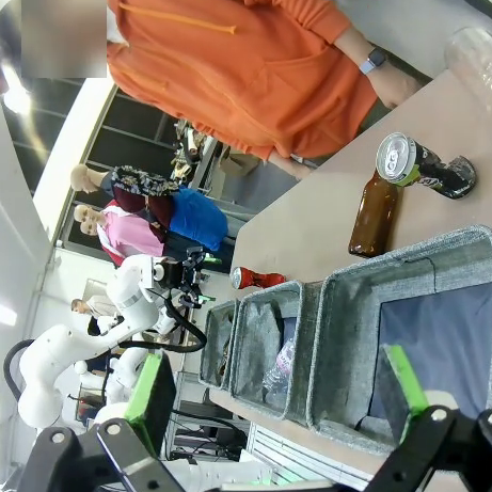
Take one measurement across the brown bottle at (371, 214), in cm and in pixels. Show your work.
True size ≈ 5.4 cm
Edges: (358, 211), (392, 220)
Size in pixels = √((392 - 358)² + (220 - 211)²) = 35 px
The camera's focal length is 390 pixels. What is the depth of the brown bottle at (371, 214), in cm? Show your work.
Depth = focal length × true size / size in pixels = 390 × 5.4 / 35 = 60.2 cm
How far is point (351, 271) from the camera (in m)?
0.50
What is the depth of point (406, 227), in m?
0.54
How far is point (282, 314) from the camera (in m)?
0.80
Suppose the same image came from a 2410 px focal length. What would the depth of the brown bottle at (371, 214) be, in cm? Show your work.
Depth = focal length × true size / size in pixels = 2410 × 5.4 / 35 = 371.8 cm
